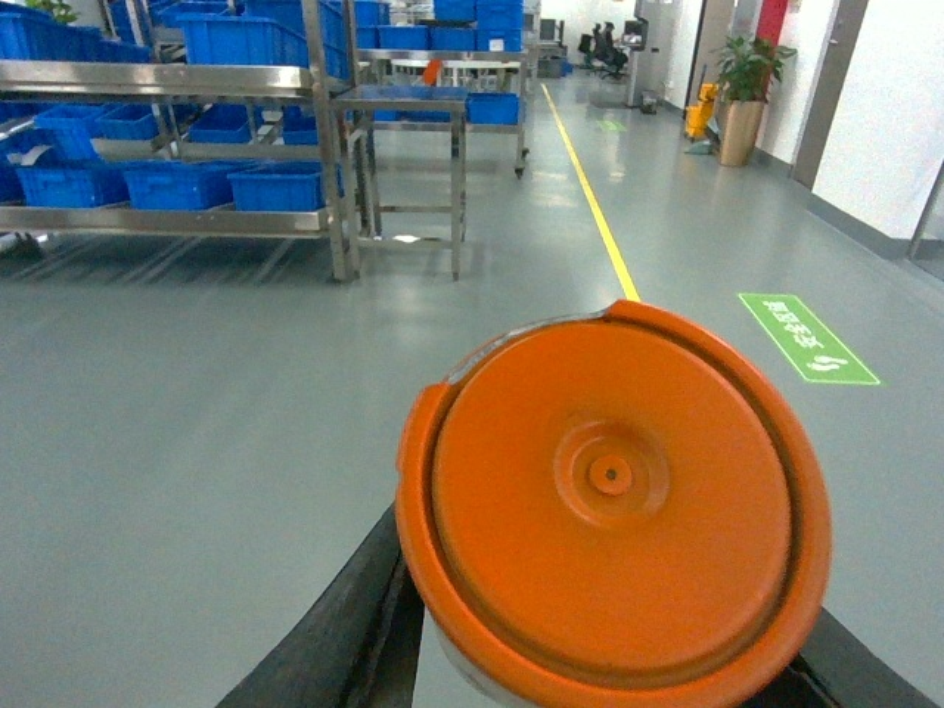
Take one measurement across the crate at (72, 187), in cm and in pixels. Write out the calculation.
Physical size ≈ 15.5 cm
Opposite edges: (71, 166), (73, 206)
Size in pixels = √((73 - 71)² + (206 - 166)²) = 40 px
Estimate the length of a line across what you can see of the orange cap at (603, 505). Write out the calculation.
Physical size ≈ 4.9 cm
Opposite edges: (397, 505), (826, 505)
Size in pixels = 826 - 397 = 429 px
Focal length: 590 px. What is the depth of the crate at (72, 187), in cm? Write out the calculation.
Distance from the camera = focal length · physical size / size in pixels = 590 · 15.5 / 40 = 228.6 cm
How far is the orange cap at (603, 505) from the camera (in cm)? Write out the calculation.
Distance from the camera = focal length · physical size / size in pixels = 590 · 4.9 / 429 = 6.7 cm
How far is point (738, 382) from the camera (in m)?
0.068
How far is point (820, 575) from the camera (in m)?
0.064
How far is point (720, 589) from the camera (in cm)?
6.5
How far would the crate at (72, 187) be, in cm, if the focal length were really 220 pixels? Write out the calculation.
Distance from the camera = focal length · physical size / size in pixels = 220 · 15.5 / 40 = 85.2 cm
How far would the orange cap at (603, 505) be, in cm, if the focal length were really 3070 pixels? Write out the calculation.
Distance from the camera = focal length · physical size / size in pixels = 3070 · 4.9 / 429 = 35.1 cm
